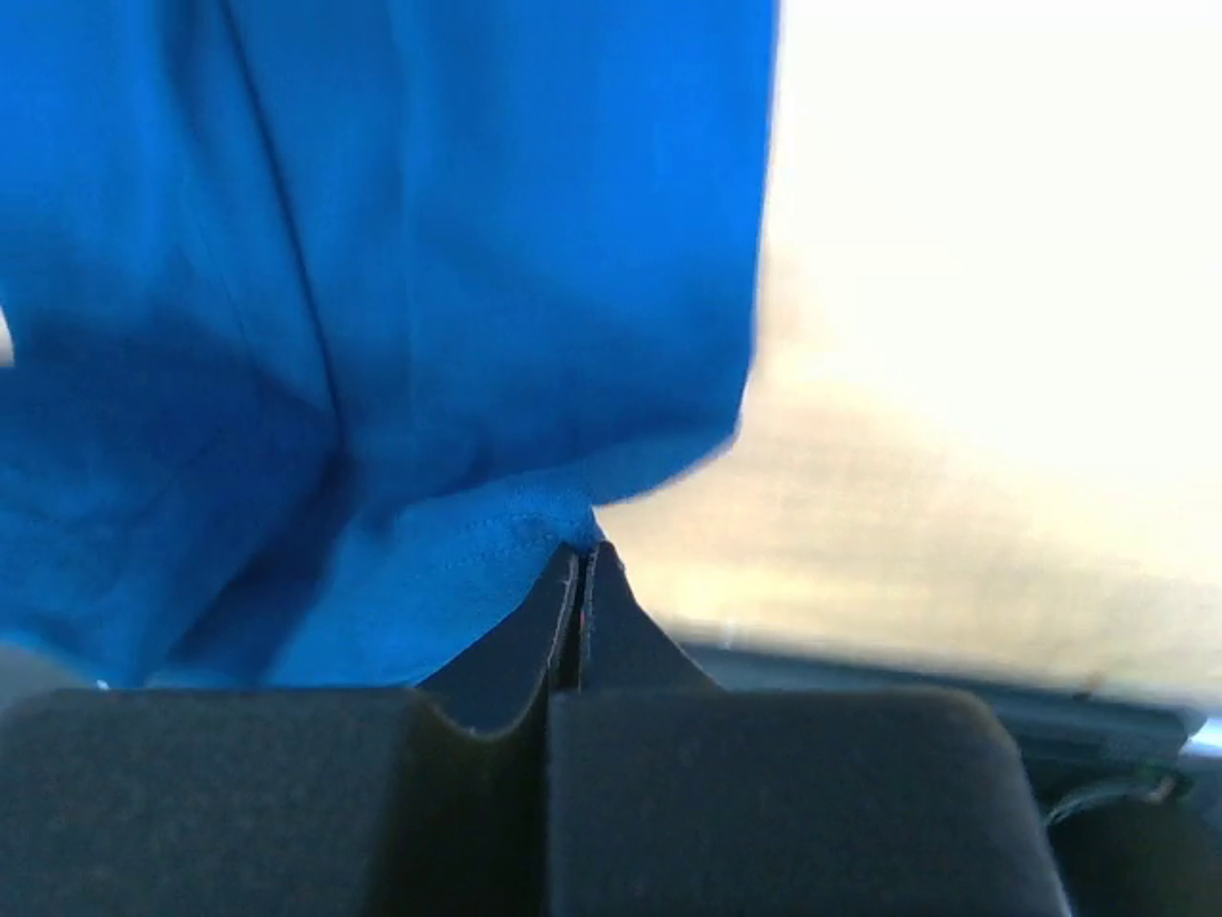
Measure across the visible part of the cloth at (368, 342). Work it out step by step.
Real size ≈ 22.6 cm
Endpoints: (12, 342), (749, 342)
Apparent size = 749 − 12 = 737 px
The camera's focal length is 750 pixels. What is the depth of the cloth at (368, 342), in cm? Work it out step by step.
Distance from the camera = focal length × real size ÷ apparent size = 750 × 22.6 ÷ 737 = 23.0 cm
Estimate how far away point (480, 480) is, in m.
0.230
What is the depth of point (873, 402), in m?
0.214
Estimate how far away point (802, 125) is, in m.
0.179
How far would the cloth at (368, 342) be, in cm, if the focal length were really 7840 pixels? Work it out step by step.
Distance from the camera = focal length × real size ÷ apparent size = 7840 × 22.6 ÷ 737 = 240.4 cm
